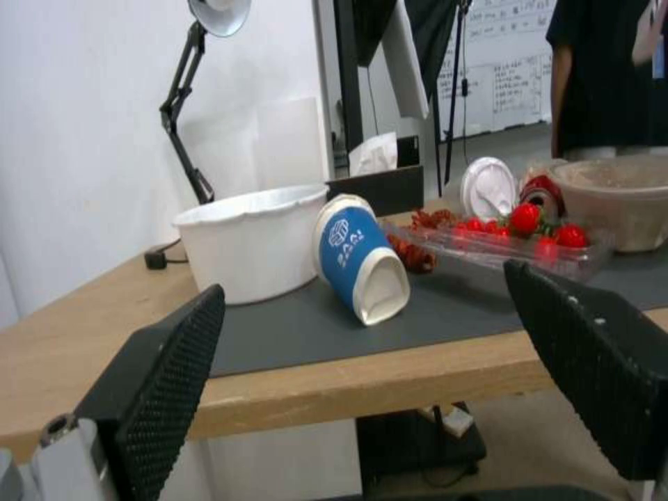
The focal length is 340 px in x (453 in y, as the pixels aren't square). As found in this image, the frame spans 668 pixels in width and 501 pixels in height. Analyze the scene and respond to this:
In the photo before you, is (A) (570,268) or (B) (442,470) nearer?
(A) (570,268)

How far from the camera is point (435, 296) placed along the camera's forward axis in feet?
1.178

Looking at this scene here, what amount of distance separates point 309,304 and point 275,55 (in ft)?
1.945

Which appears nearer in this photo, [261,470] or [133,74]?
[133,74]

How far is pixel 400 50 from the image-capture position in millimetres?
1331

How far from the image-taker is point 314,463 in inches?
40.56

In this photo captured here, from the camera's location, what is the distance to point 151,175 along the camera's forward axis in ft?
2.857

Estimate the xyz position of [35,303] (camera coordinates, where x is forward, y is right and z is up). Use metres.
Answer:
(0.937, -0.836, -0.097)

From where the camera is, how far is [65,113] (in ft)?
2.759

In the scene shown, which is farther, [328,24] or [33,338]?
[328,24]

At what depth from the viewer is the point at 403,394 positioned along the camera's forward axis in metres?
0.251

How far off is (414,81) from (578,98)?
67.5 cm

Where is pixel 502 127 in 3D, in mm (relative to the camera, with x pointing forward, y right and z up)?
(2613, 1299, 747)

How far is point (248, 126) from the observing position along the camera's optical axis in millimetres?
844

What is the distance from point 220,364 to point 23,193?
93.5 cm

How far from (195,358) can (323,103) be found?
79.7 centimetres

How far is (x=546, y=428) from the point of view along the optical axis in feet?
4.065

